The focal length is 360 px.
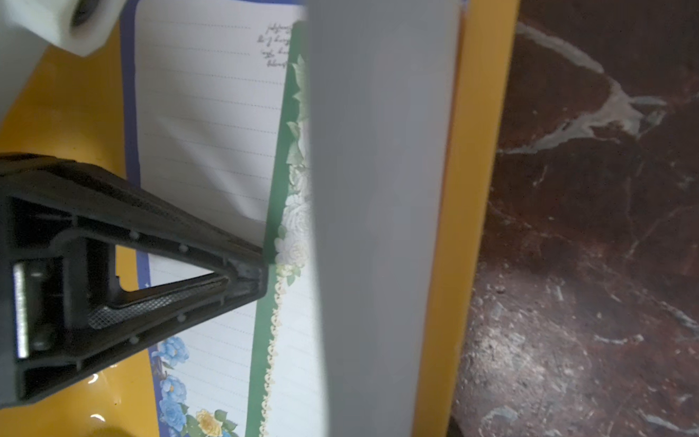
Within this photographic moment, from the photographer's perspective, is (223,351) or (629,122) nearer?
(629,122)

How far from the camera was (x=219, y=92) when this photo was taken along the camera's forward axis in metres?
0.164

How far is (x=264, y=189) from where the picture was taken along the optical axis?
162mm

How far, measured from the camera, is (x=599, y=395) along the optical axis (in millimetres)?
121

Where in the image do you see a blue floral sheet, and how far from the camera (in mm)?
(200, 110), 170 mm

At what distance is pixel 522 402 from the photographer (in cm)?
13.5

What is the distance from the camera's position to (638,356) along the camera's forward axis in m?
0.113

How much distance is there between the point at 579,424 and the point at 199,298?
0.518 ft

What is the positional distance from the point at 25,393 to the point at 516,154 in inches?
6.99

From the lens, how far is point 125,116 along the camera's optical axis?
0.633 feet

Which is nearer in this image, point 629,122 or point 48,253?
point 629,122

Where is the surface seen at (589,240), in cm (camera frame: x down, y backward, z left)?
(0.7, -11.4, -8.4)

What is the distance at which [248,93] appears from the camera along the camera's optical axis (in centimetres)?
15.7

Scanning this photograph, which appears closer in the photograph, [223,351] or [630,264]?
[630,264]

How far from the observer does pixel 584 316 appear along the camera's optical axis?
11.9 cm

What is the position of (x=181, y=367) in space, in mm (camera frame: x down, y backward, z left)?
(77, -211, 91)

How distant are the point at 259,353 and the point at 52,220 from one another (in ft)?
0.308

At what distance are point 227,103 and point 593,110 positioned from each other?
0.466ft
